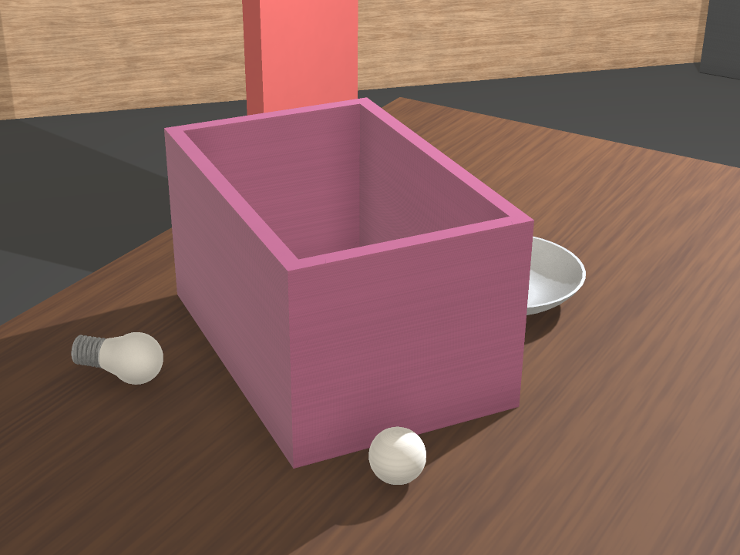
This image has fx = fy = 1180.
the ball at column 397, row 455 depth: 86 centimeters
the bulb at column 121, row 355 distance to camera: 98 centimeters
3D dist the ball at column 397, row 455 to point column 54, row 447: 27 centimeters
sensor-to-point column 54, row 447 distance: 92 centimeters
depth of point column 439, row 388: 93 centimeters
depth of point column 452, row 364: 92 centimeters
